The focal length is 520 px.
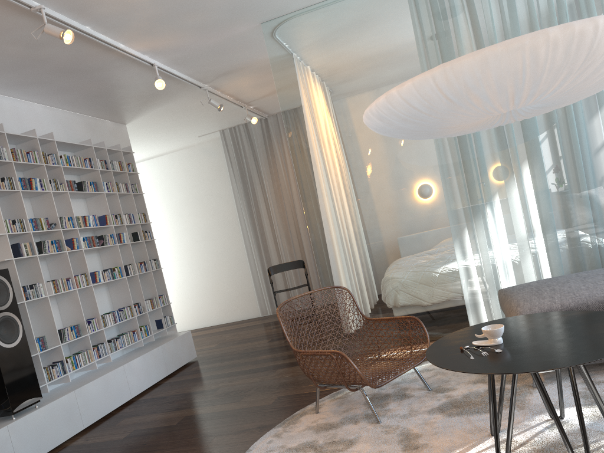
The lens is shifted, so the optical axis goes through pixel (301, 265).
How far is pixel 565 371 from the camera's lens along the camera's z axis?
2946 mm

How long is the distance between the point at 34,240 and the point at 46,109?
4.37ft

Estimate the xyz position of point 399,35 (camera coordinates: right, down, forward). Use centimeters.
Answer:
(72, -170, 387)

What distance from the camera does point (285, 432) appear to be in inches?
119

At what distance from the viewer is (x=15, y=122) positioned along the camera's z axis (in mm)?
4441

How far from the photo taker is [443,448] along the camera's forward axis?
2.36 metres

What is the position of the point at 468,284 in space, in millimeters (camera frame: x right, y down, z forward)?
(1262, 138, 3949)

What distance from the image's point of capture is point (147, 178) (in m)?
8.18

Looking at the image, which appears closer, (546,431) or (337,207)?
(546,431)

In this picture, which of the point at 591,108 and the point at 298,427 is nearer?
the point at 298,427

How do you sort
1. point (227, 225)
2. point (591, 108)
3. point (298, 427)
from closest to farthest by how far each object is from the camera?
point (298, 427), point (591, 108), point (227, 225)

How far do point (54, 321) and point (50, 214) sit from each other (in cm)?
93

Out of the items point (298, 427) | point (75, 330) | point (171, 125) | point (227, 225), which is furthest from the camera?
point (227, 225)

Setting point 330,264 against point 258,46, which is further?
point 258,46

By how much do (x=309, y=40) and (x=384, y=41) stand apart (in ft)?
1.90

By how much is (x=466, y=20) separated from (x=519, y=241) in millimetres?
1632

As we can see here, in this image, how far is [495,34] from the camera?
12.1 feet

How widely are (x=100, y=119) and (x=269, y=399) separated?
3.70m

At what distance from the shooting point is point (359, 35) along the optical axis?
393 centimetres

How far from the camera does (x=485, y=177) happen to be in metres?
3.83

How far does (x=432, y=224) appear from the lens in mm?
3964

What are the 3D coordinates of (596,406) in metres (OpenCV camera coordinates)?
(1.37, 0.66, 2.43)

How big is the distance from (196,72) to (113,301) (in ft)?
7.72
